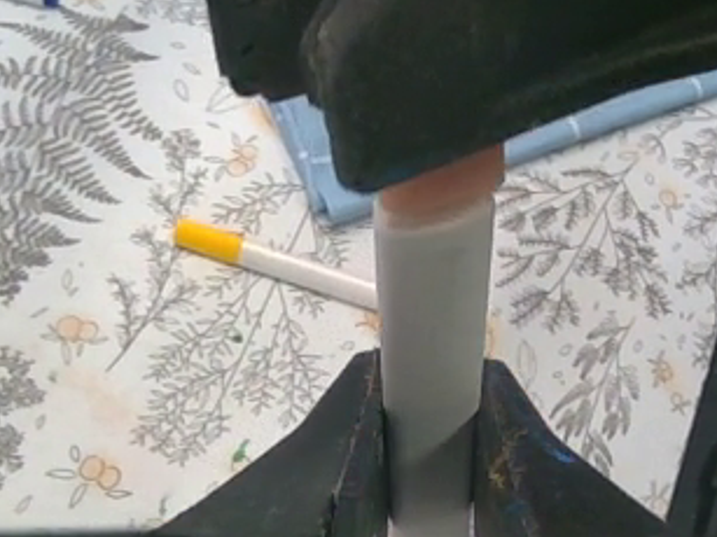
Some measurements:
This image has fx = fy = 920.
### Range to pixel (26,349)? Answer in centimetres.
Maybe 39.1 cm.

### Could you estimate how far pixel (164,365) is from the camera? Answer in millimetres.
Approximately 396 mm.

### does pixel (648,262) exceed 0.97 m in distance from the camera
no

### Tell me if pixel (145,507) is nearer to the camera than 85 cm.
yes

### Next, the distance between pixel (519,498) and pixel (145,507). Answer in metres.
About 0.311 m, straight-line.

